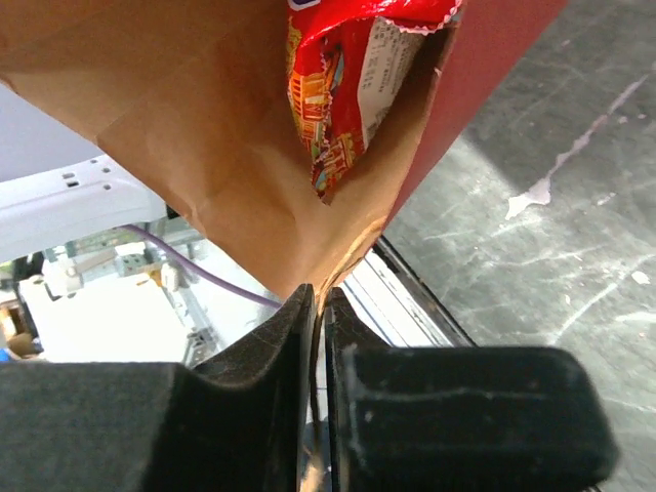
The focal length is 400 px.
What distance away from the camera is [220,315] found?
744 millimetres

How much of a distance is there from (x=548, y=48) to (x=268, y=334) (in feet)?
0.86

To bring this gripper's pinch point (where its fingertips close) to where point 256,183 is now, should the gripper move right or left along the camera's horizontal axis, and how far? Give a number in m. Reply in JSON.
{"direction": "left", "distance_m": 0.045}

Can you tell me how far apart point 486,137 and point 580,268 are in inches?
4.42

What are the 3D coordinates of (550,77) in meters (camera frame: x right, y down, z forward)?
(0.138, -0.106, 0.256)

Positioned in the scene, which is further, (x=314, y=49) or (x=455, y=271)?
(x=455, y=271)

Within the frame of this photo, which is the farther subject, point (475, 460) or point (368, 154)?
point (368, 154)

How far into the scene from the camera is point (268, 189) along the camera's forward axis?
243mm

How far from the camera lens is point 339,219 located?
22.1 cm

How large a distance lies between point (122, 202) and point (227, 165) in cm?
18.9

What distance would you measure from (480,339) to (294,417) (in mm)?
280

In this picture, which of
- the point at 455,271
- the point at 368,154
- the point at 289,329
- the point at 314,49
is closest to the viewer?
the point at 289,329

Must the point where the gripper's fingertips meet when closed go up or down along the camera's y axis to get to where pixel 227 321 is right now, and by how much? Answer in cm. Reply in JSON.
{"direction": "down", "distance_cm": 12.5}

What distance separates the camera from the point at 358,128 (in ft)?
0.68

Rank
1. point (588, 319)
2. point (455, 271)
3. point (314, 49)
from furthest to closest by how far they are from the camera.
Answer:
point (455, 271) > point (588, 319) > point (314, 49)

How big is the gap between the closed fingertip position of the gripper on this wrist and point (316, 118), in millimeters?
89

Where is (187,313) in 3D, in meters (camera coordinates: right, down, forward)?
(-0.316, 0.149, 0.854)

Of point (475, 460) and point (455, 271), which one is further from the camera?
point (455, 271)

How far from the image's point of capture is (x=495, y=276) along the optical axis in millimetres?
317

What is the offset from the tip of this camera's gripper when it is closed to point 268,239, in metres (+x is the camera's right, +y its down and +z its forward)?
(-0.037, -0.019, 0.089)

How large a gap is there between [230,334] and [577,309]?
597 mm

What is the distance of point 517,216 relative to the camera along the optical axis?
29.4cm

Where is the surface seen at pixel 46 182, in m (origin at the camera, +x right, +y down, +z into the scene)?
(-0.252, -0.052, 0.348)

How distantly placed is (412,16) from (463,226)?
0.690ft

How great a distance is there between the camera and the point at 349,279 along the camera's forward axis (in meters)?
0.44

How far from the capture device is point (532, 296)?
0.983ft

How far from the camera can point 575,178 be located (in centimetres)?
26.0
